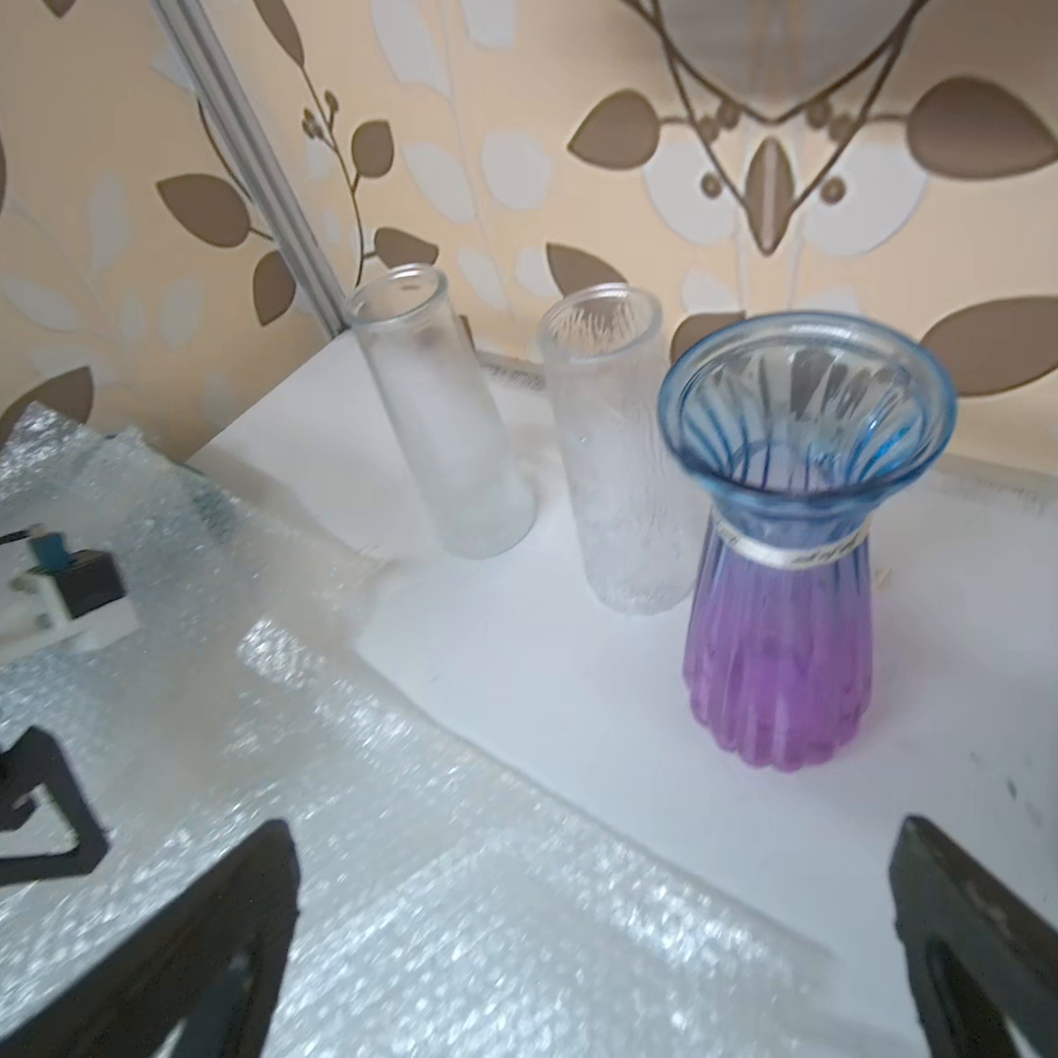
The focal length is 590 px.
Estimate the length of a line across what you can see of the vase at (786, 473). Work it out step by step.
Physical size ≈ 20.8 cm
Opposite edges: (709, 728), (836, 314)
Size in the image = √((836 - 709)² + (728 - 314)²) = 433 px
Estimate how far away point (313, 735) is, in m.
0.408
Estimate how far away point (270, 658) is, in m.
0.455
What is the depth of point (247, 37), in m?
0.577
